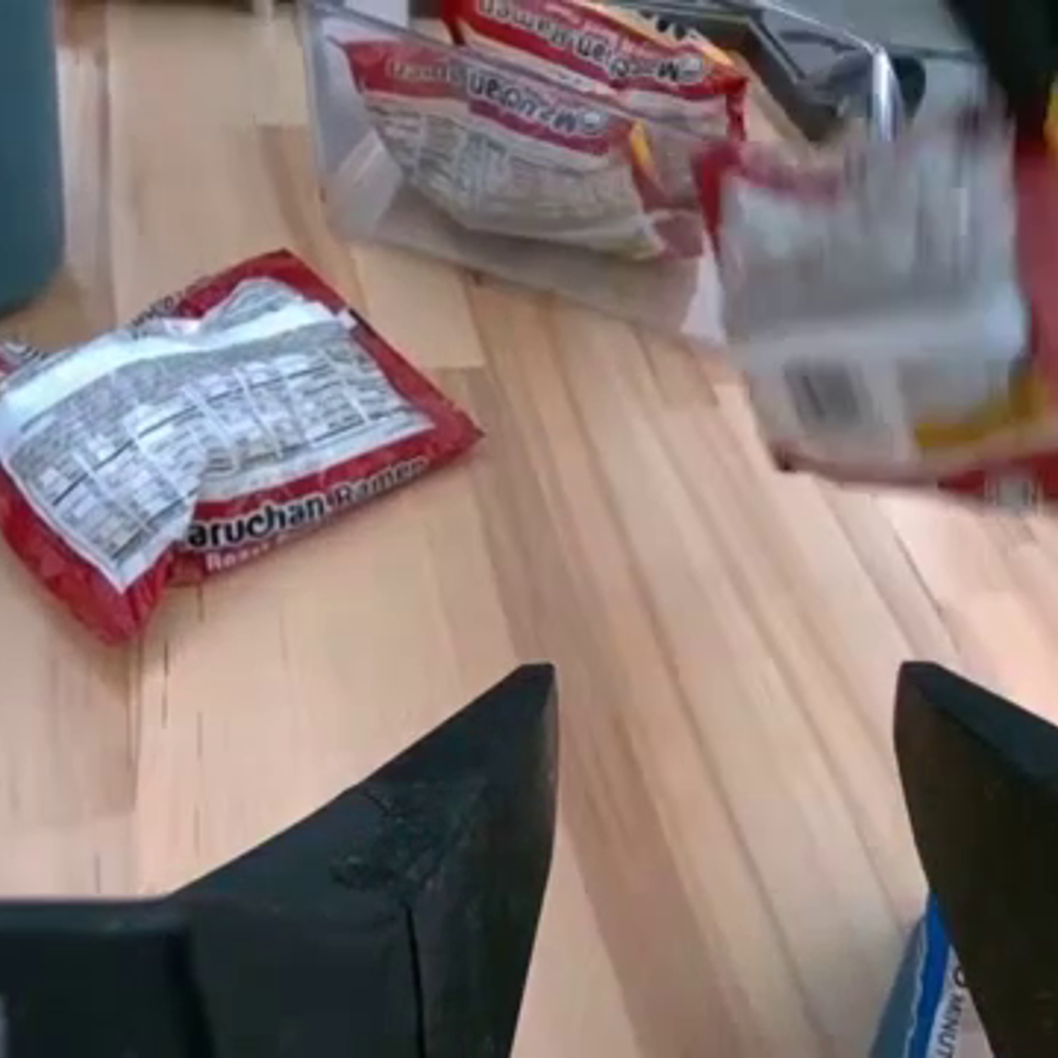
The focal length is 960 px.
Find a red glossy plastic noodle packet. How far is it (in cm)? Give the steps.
Position in the image: (906, 277)
Endpoints: (886, 146), (949, 493)
Size in the image = √((949 - 886)² + (493 - 146)²) = 353 px
Actual size ≈ 9.3 cm
Distance from the camera = focal length · actual size / size in the image = 960 · 9.3 / 353 = 25.3 cm
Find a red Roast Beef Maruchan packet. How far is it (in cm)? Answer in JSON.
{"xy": [163, 445], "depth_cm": 27.4}
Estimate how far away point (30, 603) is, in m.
0.28
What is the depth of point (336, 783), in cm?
26.5
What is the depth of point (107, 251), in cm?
37.6
